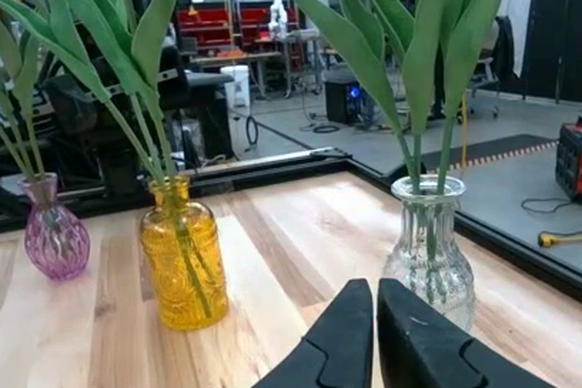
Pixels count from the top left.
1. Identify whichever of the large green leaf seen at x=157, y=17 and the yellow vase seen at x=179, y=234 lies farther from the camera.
the yellow vase
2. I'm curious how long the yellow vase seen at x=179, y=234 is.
roughly 0.128 m
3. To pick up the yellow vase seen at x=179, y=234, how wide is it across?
roughly 0.058 m
